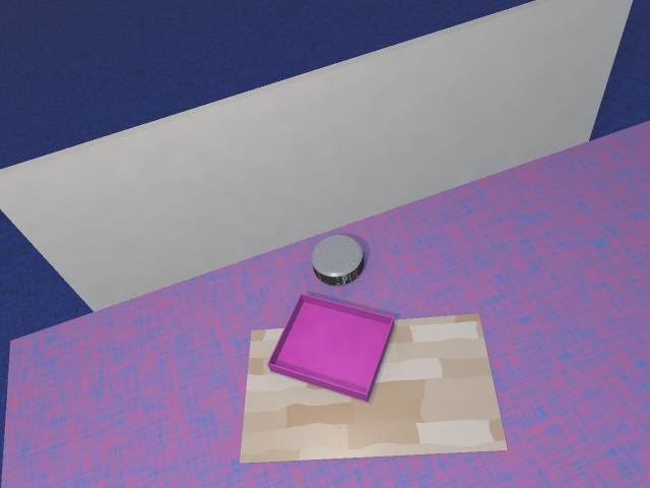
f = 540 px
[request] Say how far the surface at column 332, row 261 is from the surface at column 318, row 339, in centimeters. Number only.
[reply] 12.7
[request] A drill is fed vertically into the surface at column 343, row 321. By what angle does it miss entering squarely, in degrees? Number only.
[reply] 0
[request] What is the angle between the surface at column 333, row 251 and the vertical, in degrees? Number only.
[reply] 90
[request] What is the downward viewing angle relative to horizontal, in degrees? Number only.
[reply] 51
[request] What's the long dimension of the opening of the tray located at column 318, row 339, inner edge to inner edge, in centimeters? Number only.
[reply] 14.8
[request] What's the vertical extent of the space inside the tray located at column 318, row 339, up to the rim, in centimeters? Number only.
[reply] 2.2
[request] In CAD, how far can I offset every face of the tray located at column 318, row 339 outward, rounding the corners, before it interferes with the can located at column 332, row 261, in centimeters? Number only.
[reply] 4.0
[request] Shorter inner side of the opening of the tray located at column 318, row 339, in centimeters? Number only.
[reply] 12.2
